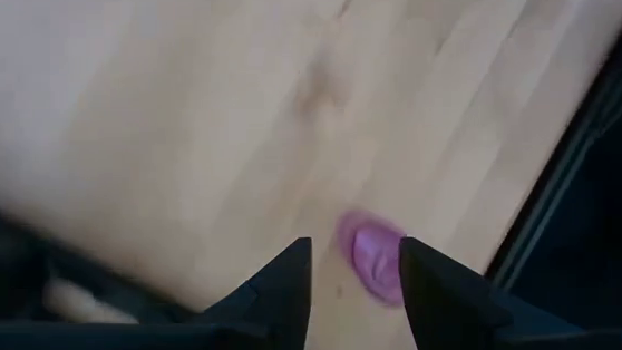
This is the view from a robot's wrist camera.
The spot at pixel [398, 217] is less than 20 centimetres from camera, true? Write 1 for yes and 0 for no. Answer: 0
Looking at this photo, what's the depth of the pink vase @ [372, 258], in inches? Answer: 12.9 inches
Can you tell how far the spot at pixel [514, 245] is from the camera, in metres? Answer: 0.335 metres
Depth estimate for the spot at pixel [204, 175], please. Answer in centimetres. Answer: 31.2 centimetres
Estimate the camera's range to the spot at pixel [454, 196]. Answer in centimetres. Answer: 33.2 centimetres
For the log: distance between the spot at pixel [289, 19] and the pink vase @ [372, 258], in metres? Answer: 0.222 metres
